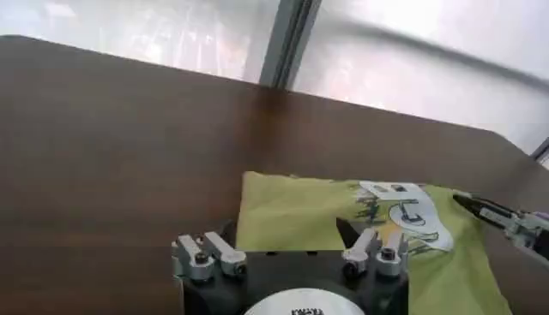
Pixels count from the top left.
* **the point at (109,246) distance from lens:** 10 in.
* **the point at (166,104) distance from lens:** 18 in.
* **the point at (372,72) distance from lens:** 33 in.
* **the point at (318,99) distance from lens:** 24 in.
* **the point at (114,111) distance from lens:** 16 in.
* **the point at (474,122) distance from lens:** 40 in.
